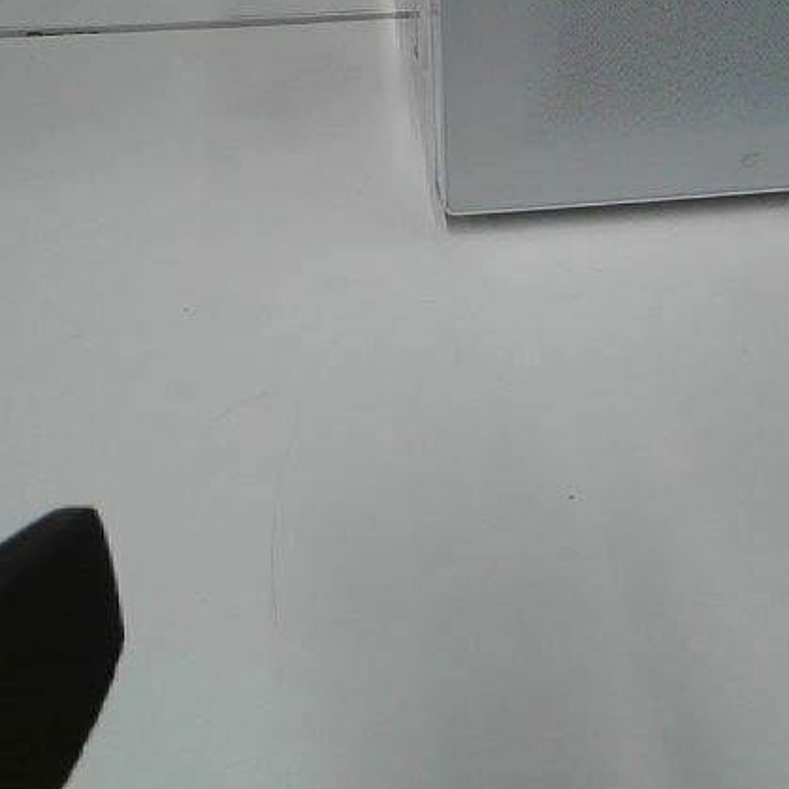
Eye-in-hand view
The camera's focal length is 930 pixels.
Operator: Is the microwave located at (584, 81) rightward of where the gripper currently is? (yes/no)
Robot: yes
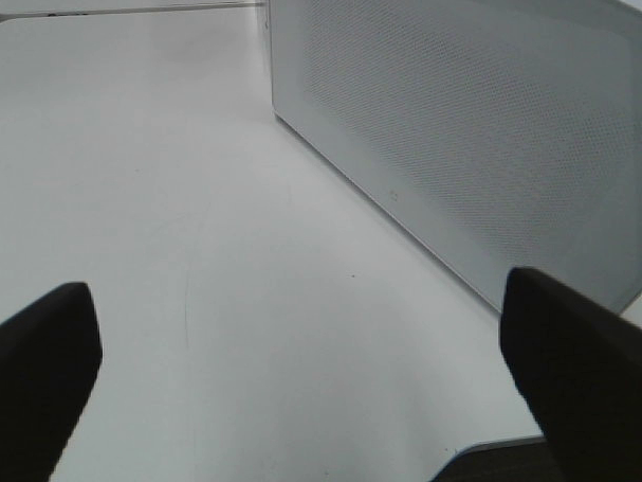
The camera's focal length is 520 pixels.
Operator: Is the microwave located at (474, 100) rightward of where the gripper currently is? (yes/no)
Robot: yes
